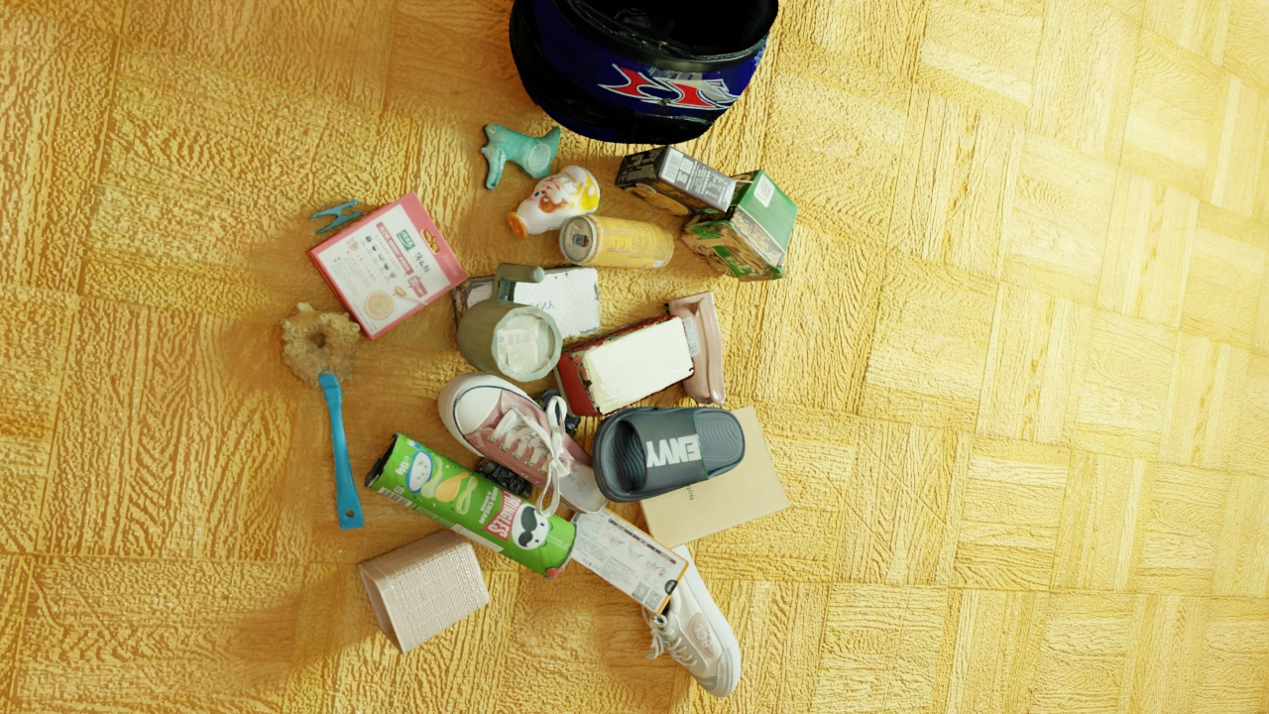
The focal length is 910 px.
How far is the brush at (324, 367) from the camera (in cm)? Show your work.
Edges: (336, 312), (339, 526)
True size parallel to the image plane ≈ 22.8 cm
Size in pixels = sqrt((339 - 336)^2 + (526 - 312)^2) = 214 px
Depth = focal length * true size / size in pixels = 910 * 22.8 / 214 = 97.0 cm
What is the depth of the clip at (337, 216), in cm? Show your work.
Edges: (309, 219), (357, 199)
True size parallel to the image plane ≈ 5.5 cm
Size in pixels = sqrt((357 - 309)^2 + (219 - 199)^2) = 52 px
Depth = focal length * true size / size in pixels = 910 * 5.5 / 52 = 96.2 cm
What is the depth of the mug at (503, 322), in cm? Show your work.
Edges: (509, 263), (509, 380)
True size parallel to the image plane ≈ 12.4 cm
Size in pixels = 380 - 263 = 117 px
Depth = focal length * true size / size in pixels = 910 * 12.4 / 117 = 96.4 cm
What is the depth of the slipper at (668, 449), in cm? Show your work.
Edges: (592, 464), (742, 428)
True size parallel to the image plane ≈ 18.6 cm
Size in pixels = sqrt((742 - 592)^2 + (464 - 428)^2) = 154 px
Depth = focal length * true size / size in pixels = 910 * 18.6 / 154 = 109.9 cm
